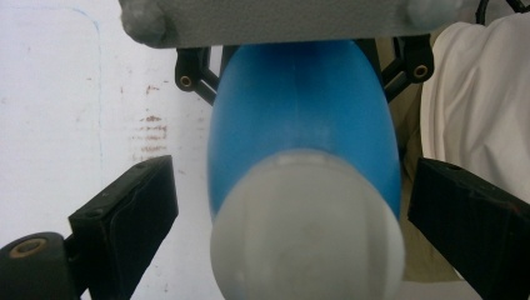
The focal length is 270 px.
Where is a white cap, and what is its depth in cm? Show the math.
Position in the image: (308, 240)
Edges: (214, 225), (398, 225)
Size in the image = 398 - 214 = 184 px
Real size ≈ 4.5 cm
Depth = focal length · real size / size in the image = 270 · 4.5 / 184 = 6.6 cm
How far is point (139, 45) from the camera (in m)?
0.30
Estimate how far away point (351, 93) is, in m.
0.08
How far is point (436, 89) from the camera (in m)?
0.35
